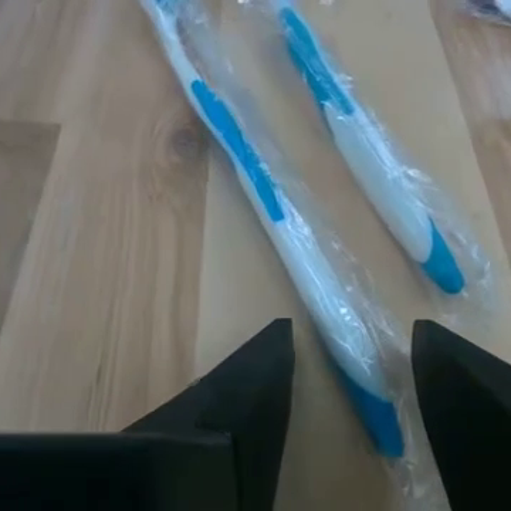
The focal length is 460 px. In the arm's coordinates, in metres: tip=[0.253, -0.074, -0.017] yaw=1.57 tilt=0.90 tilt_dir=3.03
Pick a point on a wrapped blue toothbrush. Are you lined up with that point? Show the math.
Wrapped blue toothbrush: at (287, 242)
Going straight down, the gripper lands at: (359, 339)
Gap right in the image: about -0.019 m
Gap up in the image: about 0.020 m
Image right, in the arm's axes = (cos(yaw), sin(yaw)) = (cos(1.57), sin(1.57)) = (0.001, 1.000)
Image up, in the arm's axes = (-sin(yaw), cos(yaw)) = (-1.000, 0.001)
Move = gap right * image right + gap up * image up = -0.019 * (0.001, 1.000) + 0.020 * (-1.000, 0.001) = (-0.020, -0.019) m
New position = tip + move = (0.253, -0.074) + (-0.020, -0.019) = (0.233, -0.093) m
Distance to move = sqrt((-0.020)^2 + (-0.019)^2) = 0.028 m
Lined up (within 0.02 m)? 0.028 >= 0.02, so no
